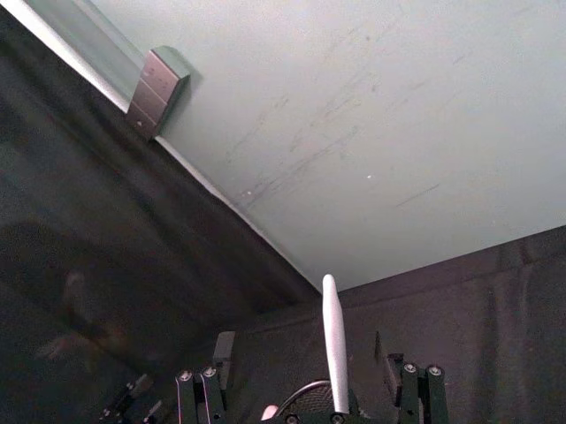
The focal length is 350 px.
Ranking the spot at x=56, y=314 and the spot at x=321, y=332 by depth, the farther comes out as the spot at x=56, y=314.
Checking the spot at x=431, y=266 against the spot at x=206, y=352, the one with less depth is the spot at x=431, y=266.
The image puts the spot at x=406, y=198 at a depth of 74.7 cm.
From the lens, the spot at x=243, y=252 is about 101.1 cm away.
